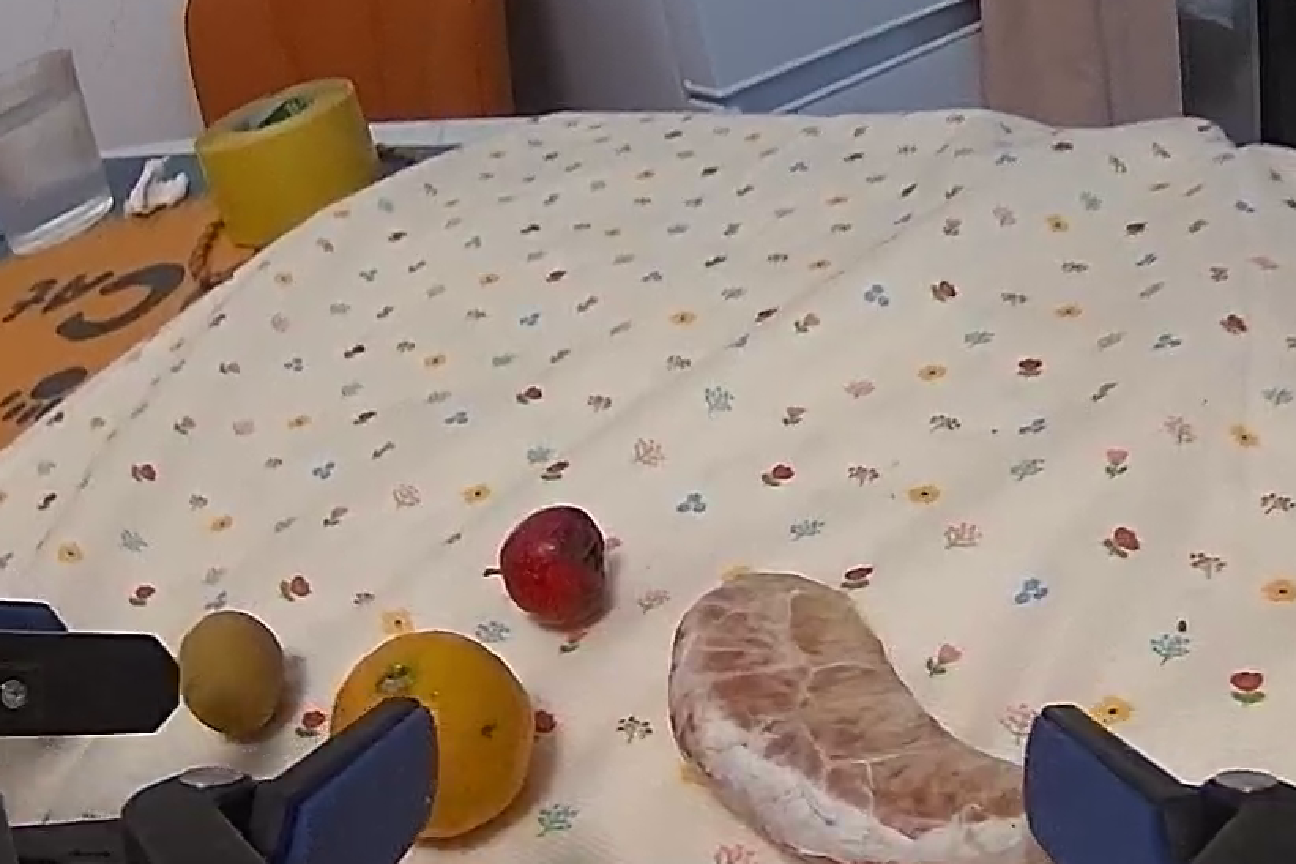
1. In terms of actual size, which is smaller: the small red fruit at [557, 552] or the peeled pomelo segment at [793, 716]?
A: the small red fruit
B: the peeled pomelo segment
A
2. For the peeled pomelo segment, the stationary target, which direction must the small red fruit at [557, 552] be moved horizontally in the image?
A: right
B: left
A
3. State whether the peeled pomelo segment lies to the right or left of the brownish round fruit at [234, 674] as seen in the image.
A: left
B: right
B
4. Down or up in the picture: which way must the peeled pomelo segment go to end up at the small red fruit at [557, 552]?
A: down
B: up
B
